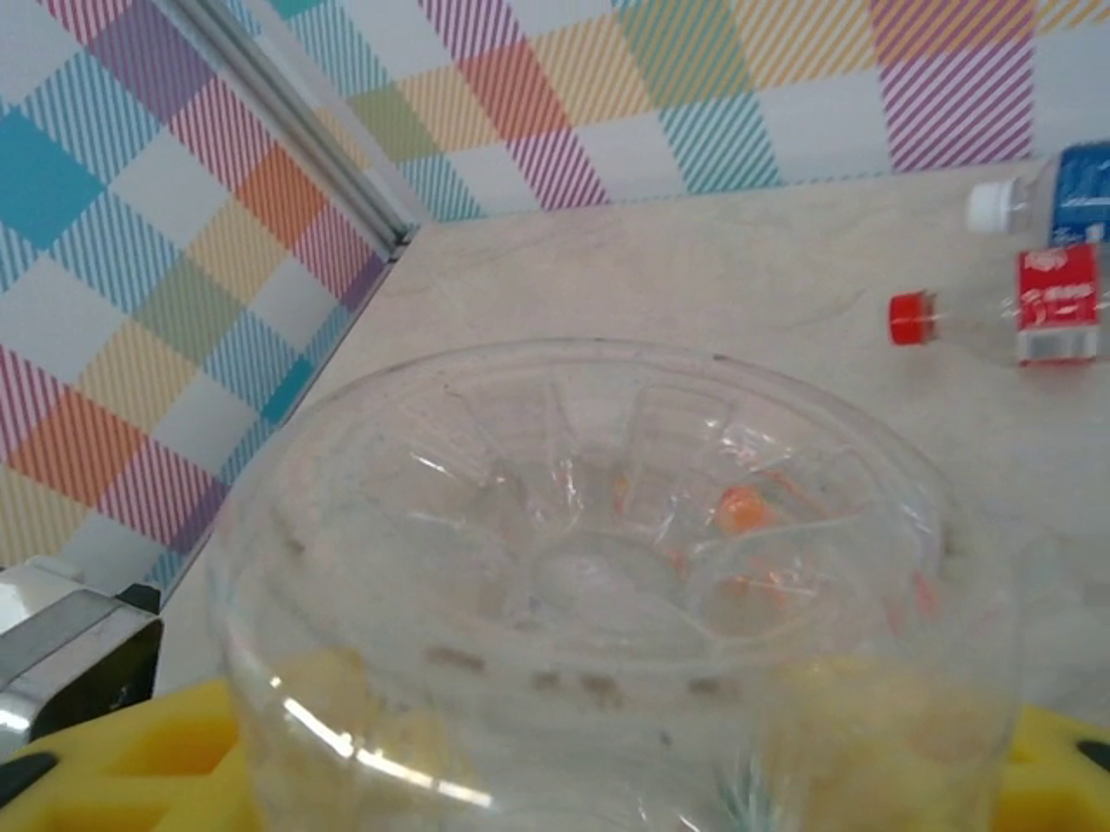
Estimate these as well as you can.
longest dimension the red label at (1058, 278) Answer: 5.6 cm.
